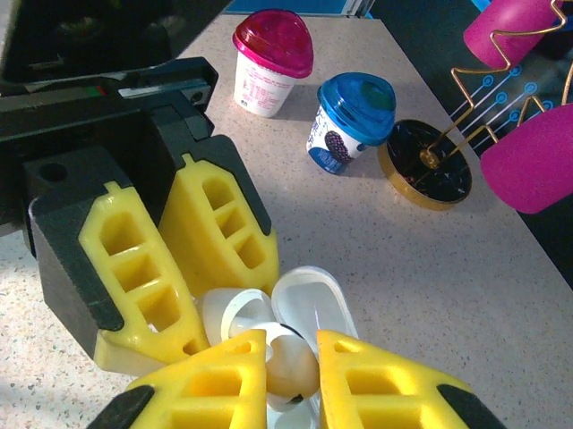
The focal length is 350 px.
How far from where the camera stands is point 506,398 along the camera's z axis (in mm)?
407

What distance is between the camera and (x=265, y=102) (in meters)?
0.458

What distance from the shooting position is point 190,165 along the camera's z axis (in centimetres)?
11.2

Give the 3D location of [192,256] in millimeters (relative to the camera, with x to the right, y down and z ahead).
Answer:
(-33, 13, 123)

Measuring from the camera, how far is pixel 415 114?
60.6 cm

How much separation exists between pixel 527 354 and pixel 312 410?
0.472m

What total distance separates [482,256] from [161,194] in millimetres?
503

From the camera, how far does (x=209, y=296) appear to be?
0.108 meters

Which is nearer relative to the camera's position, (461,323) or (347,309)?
(347,309)

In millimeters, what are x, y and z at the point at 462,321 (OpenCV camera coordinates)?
(219, 130, 437)

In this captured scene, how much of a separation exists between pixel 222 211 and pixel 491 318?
1.519 feet

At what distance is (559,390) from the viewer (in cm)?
43.7

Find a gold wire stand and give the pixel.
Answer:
(425, 174)

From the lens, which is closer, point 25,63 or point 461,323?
point 25,63

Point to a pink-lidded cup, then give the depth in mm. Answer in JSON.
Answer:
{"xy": [271, 63], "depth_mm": 397}

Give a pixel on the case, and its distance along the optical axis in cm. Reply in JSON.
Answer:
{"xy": [235, 313], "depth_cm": 10.0}

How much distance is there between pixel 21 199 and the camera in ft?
0.337

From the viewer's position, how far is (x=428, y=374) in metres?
0.066

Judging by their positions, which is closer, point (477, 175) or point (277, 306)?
point (277, 306)

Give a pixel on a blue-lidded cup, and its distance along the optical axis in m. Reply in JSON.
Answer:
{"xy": [351, 120], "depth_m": 0.389}

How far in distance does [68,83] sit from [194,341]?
0.084 meters
